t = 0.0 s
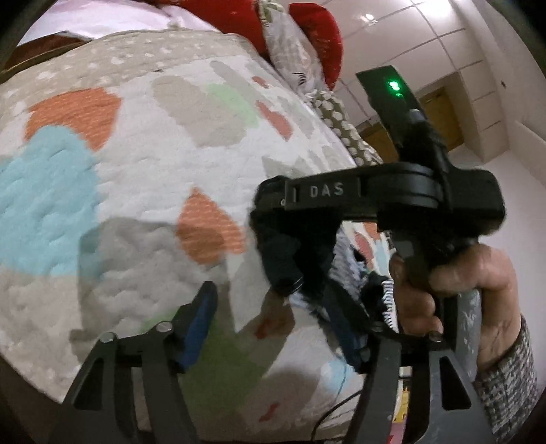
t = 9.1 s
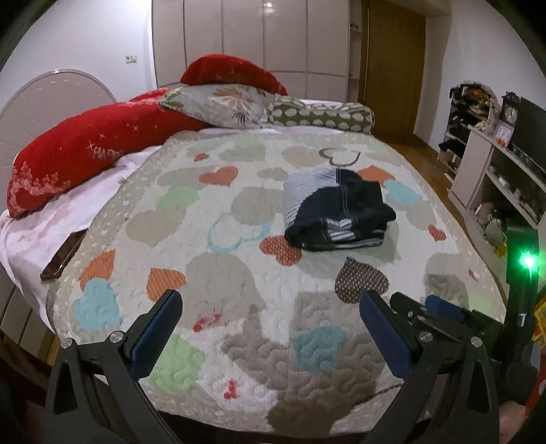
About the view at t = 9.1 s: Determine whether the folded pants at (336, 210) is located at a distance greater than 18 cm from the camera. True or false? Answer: True
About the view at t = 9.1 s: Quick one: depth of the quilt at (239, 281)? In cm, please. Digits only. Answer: 25.6
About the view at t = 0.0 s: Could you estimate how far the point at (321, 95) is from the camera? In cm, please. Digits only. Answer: 64.5
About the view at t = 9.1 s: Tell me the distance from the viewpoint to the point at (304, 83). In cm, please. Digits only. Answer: 174.3
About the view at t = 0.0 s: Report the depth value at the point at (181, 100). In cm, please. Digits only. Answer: 17.6
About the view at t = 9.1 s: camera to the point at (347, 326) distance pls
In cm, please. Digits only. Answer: 20.5
